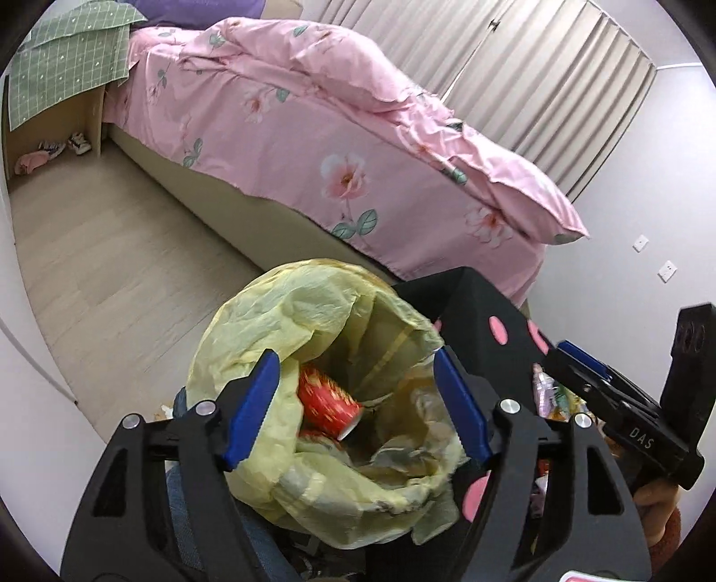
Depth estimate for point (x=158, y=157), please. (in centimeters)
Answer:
74.9 centimetres
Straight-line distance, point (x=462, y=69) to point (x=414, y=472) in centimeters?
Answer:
243.0 centimetres
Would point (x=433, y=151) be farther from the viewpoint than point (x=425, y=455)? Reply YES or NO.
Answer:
YES
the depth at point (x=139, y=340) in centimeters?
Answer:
55.0 centimetres
